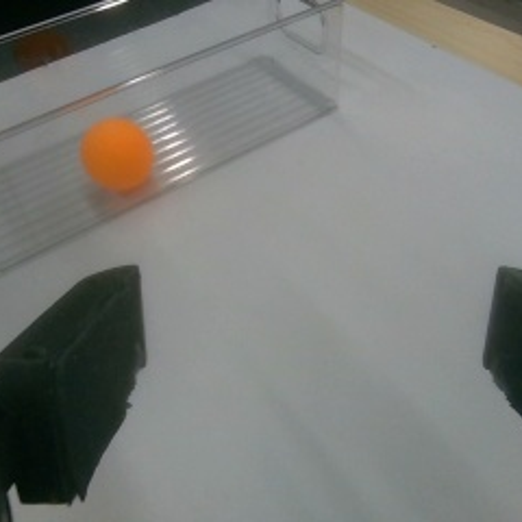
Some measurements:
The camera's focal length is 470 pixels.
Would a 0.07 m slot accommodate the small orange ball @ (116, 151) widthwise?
yes

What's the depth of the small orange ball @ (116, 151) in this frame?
24.9 cm

